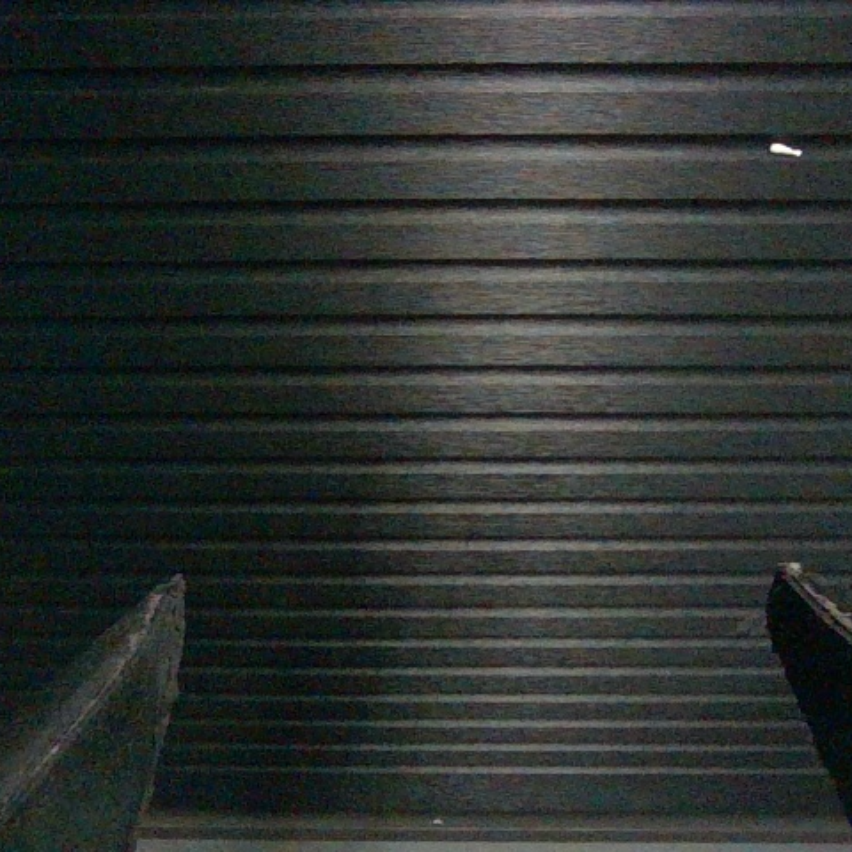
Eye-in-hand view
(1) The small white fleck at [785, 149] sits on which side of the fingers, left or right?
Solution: Right for the small white fleck at [785, 149].
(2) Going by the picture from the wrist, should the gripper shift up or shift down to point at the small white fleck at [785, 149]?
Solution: Up from the camera's view.
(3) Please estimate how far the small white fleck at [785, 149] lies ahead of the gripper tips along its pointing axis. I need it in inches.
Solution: Around 7.9 inches to go.
